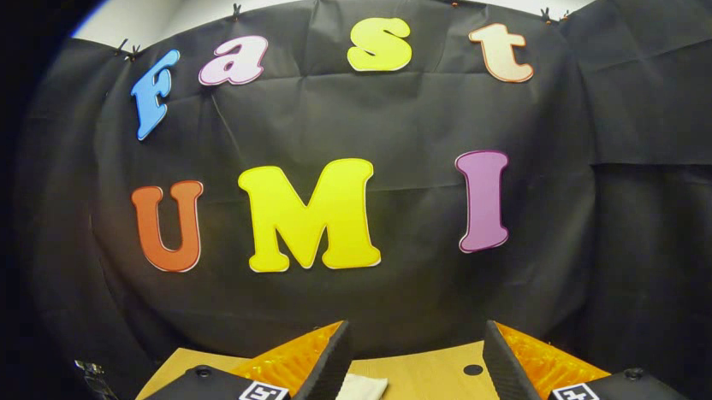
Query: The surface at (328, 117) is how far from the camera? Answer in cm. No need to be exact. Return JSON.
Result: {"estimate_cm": 69}
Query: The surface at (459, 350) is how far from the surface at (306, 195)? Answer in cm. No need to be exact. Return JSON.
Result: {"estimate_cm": 67}
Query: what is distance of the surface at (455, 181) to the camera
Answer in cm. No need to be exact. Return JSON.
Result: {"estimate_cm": 68}
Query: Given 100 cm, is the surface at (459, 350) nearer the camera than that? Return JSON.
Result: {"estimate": true}
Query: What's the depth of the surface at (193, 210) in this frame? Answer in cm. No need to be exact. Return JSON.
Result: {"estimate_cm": 67}
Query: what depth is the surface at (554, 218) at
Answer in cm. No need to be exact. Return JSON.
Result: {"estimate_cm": 68}
